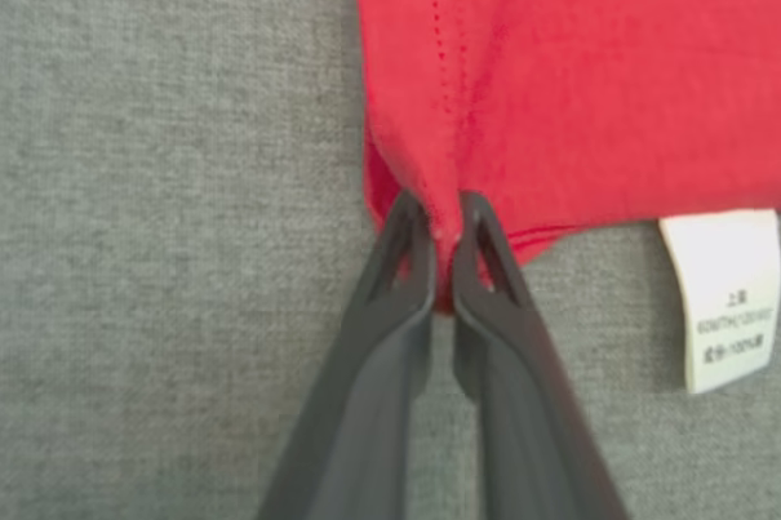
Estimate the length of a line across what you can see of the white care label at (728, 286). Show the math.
True size ≈ 3.0 cm
Endpoints: (716, 213), (744, 375)
Size in the image = √((744 − 716)² + (375 − 213)²) = 164 px
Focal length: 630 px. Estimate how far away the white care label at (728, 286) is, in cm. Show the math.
Distance from the camera = focal length × true size ÷ size in the image = 630 × 3.0 ÷ 164 = 11.5 cm
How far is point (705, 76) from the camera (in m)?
0.123
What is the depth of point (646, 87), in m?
0.119
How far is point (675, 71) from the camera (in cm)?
12.2
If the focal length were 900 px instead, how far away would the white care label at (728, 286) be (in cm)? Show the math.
Distance from the camera = focal length × true size ÷ size in the image = 900 × 3.0 ÷ 164 = 16.5 cm
